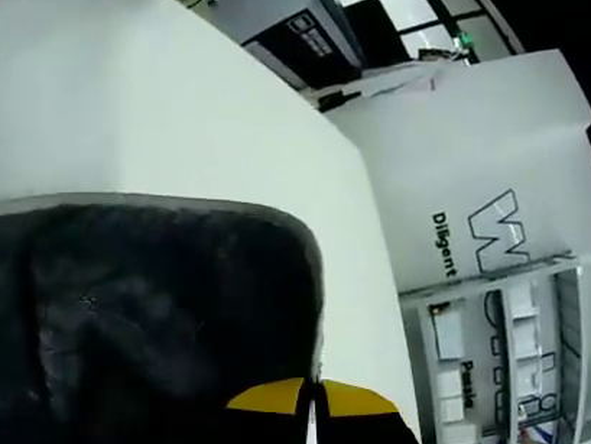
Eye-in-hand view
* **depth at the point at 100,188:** 16.9 cm
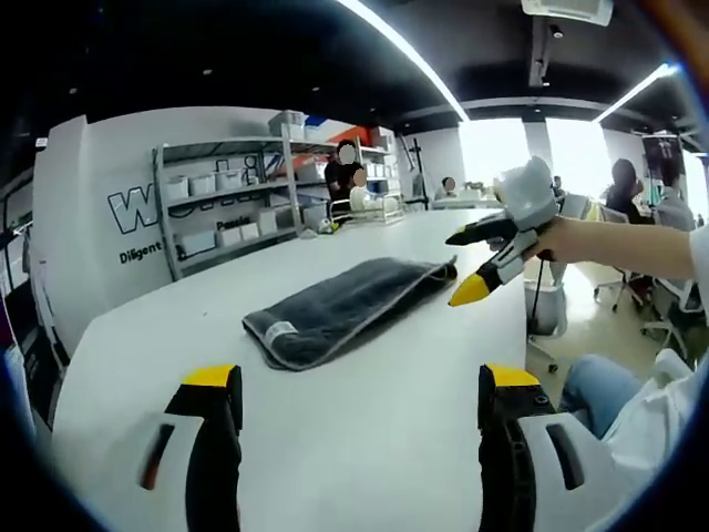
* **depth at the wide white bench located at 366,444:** 15.6 cm
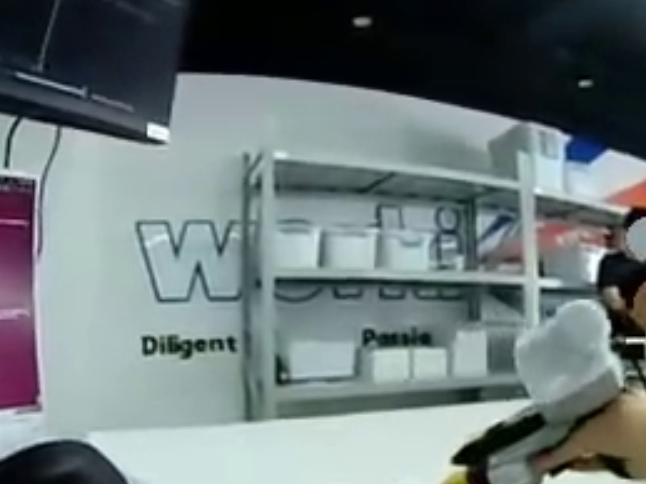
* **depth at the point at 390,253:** 288.6 cm
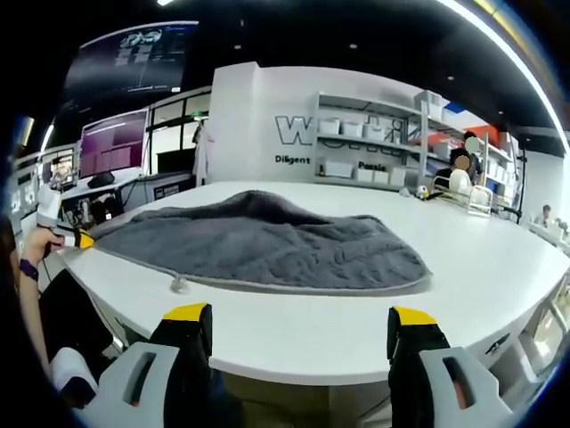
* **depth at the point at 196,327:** 7.4 cm
